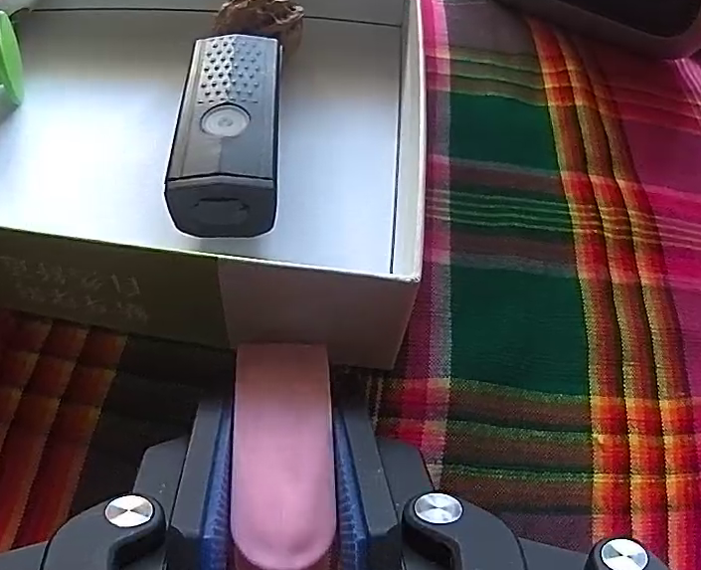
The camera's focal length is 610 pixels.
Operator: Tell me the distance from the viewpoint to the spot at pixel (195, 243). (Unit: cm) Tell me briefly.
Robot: Relative to the camera, the spot at pixel (195, 243) sits at a depth of 15.4 centimeters.
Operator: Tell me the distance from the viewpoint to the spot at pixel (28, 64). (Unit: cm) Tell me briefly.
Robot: Relative to the camera, the spot at pixel (28, 64) sits at a depth of 19.5 centimeters.
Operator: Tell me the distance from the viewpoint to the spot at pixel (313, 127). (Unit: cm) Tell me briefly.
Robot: Relative to the camera, the spot at pixel (313, 127) sits at a depth of 18.3 centimeters.
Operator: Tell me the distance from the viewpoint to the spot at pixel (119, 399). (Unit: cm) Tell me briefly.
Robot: Relative to the camera, the spot at pixel (119, 399) sits at a depth of 12.9 centimeters.
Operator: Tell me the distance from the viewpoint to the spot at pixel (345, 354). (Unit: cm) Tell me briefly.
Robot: Relative to the camera, the spot at pixel (345, 354) sits at a depth of 13.3 centimeters.
